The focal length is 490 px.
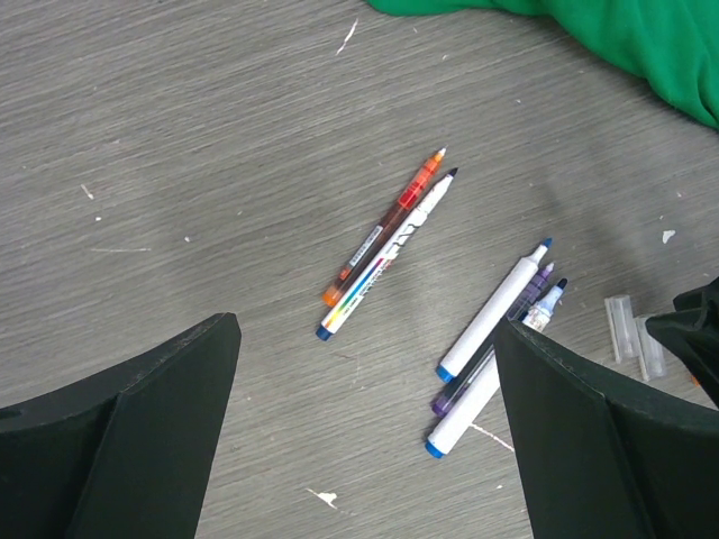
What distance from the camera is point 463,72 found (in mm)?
301

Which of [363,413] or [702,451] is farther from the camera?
[363,413]

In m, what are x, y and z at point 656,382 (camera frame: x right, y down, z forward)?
(0.197, 0.075, 0.313)

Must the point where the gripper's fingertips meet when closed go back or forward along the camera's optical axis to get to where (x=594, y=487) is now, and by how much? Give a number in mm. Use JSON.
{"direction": "back", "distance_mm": 67}

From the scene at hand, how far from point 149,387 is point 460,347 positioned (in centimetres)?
23.5

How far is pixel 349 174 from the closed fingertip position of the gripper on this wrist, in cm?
17.2

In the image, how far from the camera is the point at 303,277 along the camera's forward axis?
0.306m

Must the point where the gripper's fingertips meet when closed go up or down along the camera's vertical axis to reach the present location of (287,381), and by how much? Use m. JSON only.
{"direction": "down", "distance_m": 0.052}

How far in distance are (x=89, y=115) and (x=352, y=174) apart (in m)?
0.164

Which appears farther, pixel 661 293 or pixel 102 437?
pixel 661 293

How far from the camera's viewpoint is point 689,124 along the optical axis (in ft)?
0.998

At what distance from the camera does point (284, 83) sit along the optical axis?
0.982 feet

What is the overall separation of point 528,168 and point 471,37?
0.089 meters

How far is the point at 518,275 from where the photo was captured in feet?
0.984

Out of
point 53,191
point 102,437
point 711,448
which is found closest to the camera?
point 711,448

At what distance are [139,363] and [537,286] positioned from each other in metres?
0.252

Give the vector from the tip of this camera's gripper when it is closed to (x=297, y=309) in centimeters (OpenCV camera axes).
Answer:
(-4.0, 0.6, 15.8)

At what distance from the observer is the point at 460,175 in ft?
0.998

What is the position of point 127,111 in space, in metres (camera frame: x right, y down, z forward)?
(-0.141, -0.096, 0.299)

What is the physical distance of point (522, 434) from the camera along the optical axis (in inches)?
4.78

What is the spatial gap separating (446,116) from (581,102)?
0.087m

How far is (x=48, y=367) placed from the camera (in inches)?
12.06

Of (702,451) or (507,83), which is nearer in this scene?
(702,451)

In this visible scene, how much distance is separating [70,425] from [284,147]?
0.826ft

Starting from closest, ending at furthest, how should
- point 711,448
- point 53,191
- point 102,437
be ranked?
point 711,448, point 102,437, point 53,191

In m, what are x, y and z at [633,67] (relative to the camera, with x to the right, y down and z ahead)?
(0.163, -0.120, 0.283)

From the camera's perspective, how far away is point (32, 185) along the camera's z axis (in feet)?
0.985
